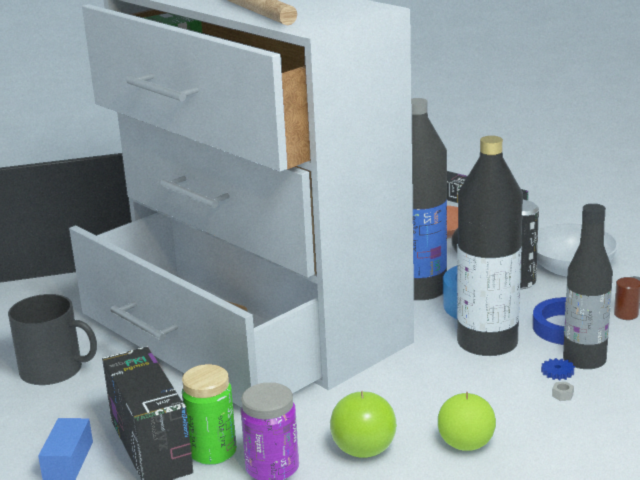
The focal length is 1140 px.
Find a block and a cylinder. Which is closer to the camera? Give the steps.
Block: at (65, 449), depth ≈ 139.7 cm
Cylinder: at (627, 298), depth ≈ 167.3 cm
Comparison: 139.7 < 167.3
Closer to the camera: block
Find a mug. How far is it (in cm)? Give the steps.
Location: (49, 340)
Edges: (46, 294), (62, 381)
Span in pixels = √((62 - 46)² + (381 - 294)²) = 88 px
Actual span ≈ 12.9 cm
Depth = focal length × actual span / span in pixels = 1140 × 12.9 / 88 = 167.1 cm
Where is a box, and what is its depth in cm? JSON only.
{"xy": [148, 415], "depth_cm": 134.4}
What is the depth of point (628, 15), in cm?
324.4
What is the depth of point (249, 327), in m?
1.437
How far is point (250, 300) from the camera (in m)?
1.729
